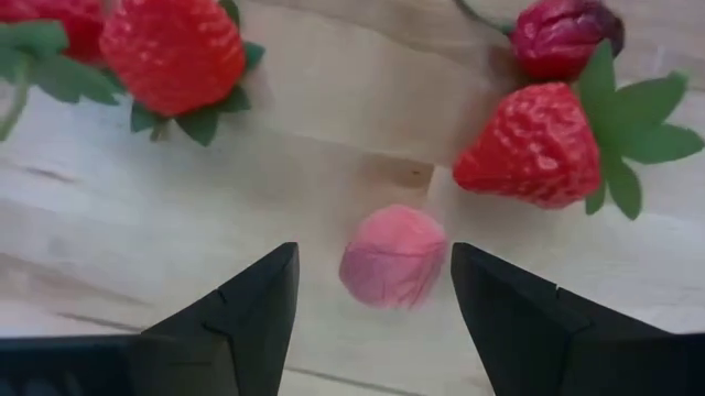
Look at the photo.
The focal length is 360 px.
<question>If you pull the strawberry at (x=538, y=145) toward the centre of the photo, on which side of it are you, left or right?</question>
<answer>left</answer>
<question>If a crop box centered on the small pink berry at (x=393, y=255) were slid until it was centered on the strawberry at (x=538, y=145), would it slide right or left?</question>
<answer>right</answer>
